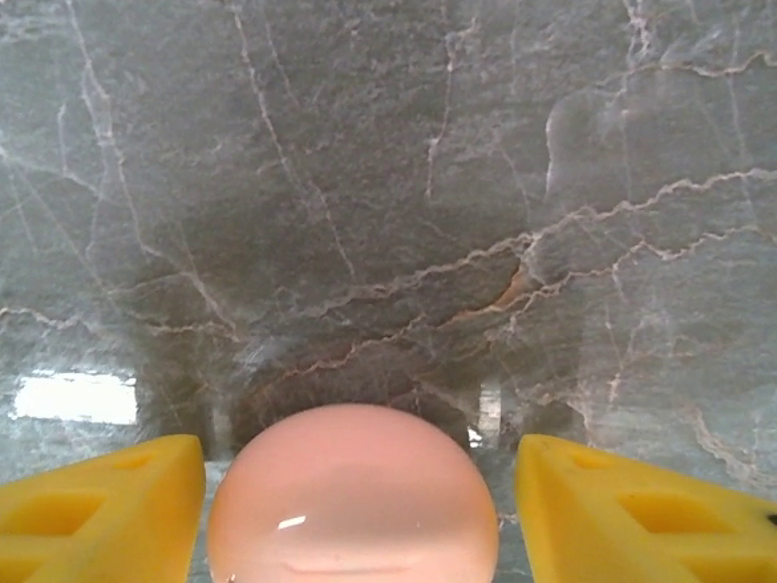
Q1. How much lateral travel brings the tool tip in line with the pink case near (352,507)?
A1. Left by 0.1 cm

